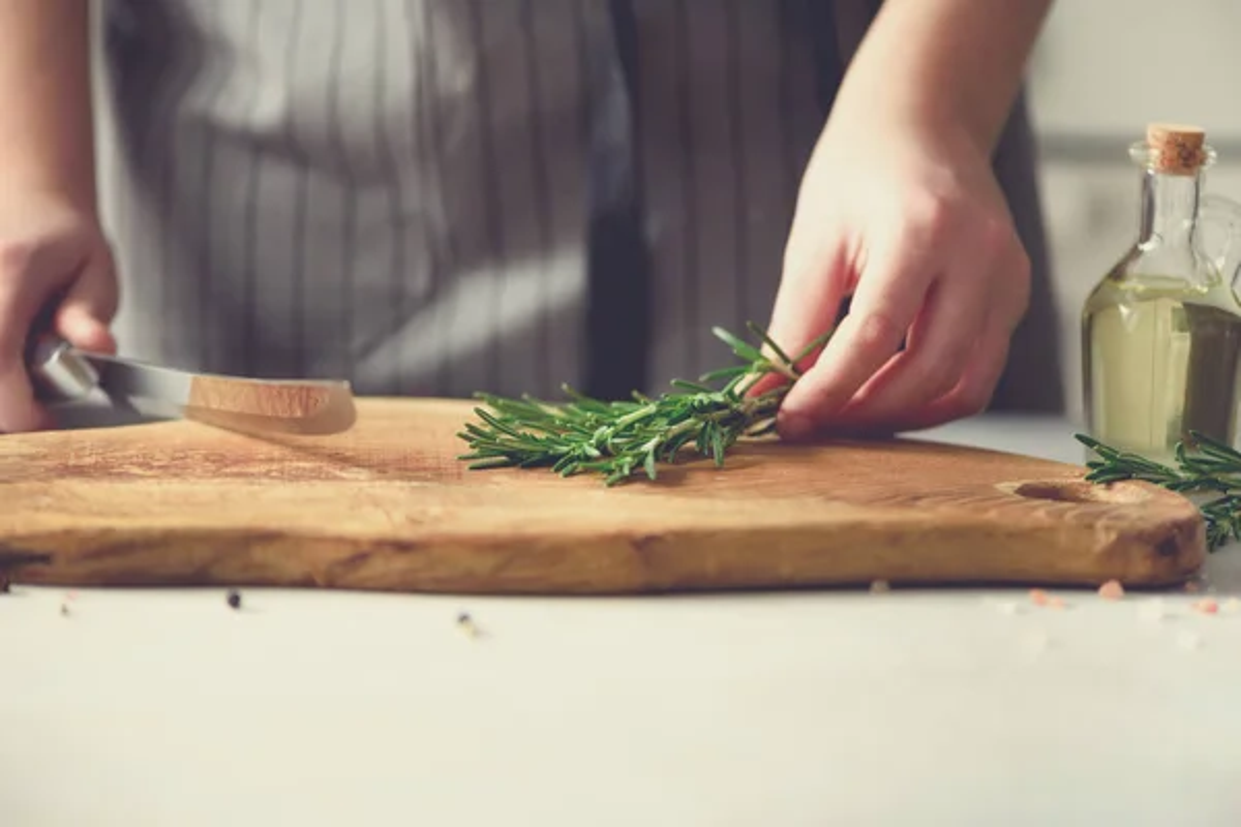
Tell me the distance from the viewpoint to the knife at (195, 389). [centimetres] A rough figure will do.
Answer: About 96 cm
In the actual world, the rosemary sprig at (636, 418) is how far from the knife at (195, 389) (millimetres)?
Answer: About 192 mm
